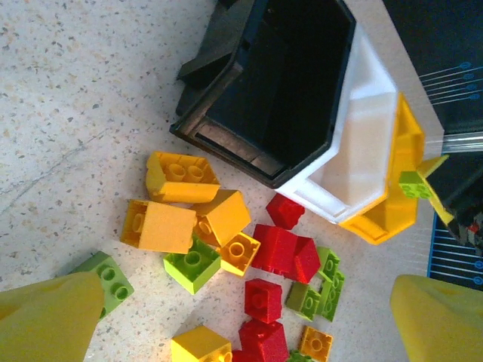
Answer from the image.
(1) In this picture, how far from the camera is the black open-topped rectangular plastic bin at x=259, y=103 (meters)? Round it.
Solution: 0.30
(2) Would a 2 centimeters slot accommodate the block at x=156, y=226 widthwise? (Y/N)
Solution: N.
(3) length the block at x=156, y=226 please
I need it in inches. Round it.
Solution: 2
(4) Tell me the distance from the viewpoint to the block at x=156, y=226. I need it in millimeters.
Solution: 195
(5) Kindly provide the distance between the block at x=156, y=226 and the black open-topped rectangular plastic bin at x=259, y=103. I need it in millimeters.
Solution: 170
